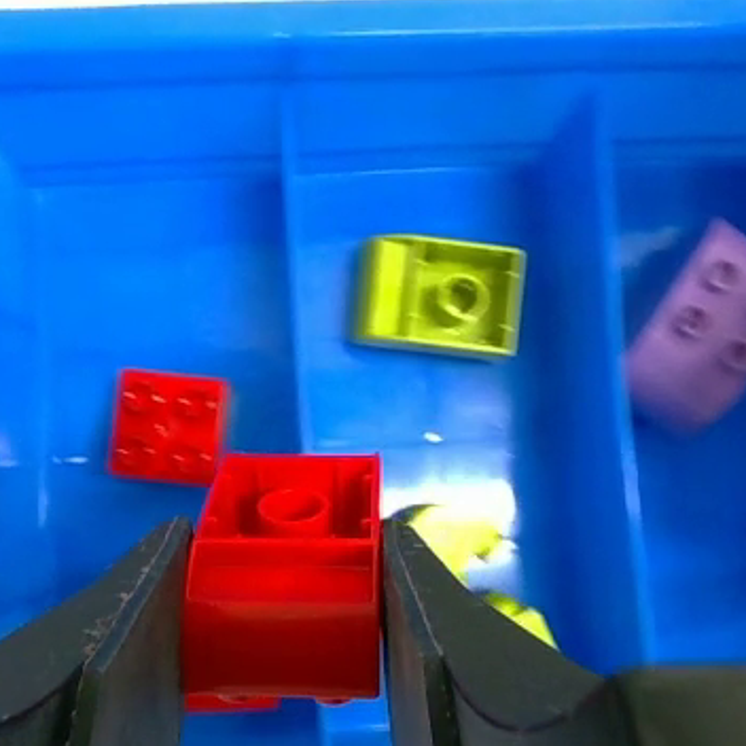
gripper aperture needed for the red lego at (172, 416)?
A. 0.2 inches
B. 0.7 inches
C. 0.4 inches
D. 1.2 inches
D
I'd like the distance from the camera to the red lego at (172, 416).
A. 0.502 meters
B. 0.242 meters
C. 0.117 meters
B
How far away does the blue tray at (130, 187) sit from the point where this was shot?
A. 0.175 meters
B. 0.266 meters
B
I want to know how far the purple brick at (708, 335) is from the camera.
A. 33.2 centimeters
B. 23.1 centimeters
B
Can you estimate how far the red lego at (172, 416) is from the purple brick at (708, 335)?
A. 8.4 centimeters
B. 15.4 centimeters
B
